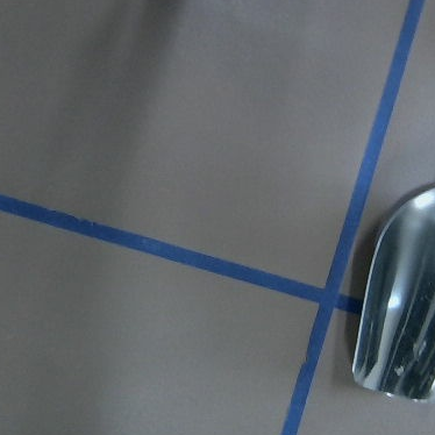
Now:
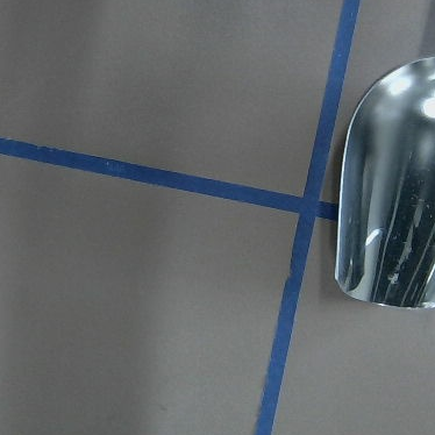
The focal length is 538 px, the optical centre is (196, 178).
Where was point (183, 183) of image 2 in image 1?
[214, 266]
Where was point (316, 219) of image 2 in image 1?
[334, 310]
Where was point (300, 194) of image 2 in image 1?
[322, 286]
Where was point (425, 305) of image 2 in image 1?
[429, 399]
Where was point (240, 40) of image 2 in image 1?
[279, 137]
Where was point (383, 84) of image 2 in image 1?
[411, 200]
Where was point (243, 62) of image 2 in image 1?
[280, 158]
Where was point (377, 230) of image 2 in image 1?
[392, 327]
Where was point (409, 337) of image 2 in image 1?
[408, 427]
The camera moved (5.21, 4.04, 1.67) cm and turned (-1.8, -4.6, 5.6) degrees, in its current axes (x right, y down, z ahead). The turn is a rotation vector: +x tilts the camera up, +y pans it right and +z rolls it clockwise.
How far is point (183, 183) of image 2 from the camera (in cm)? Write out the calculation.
Match in image 1: (214, 266)
Lens distortion: small
Without the rotation = (214, 266) rotated by (1.8, 4.6, -5.6) degrees = (265, 245)
Parallax in x = 265 - 183 = 82 px
Pixels from centre = 265 - 196 = 69 px
Depth = (focal length · move right - pixels from centre · move ahead) / parallax = (538 · 5.21 - 69 · 1.67) / 82 = (2802.98 - 115.23) / 82 = 2687.75 / 82 = 32.8 cm
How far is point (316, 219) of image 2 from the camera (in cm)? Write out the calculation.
Match in image 1: (334, 310)
Lens distortion: small
Without the rotation = (334, 310) rotated by (1.8, 4.6, -5.6) degrees = (392, 279)
Parallax in x = 392 - 316 = 76 px
Pixels from centre = 392 - 196 = 196 px
Depth = (focal length · move right - pixels from centre · move ahead) / parallax = (538 · 5.21 - 196 · 1.67) / 76 = (2802.98 - 327.32) / 76 = 2475.66 / 76 = 32.6 cm
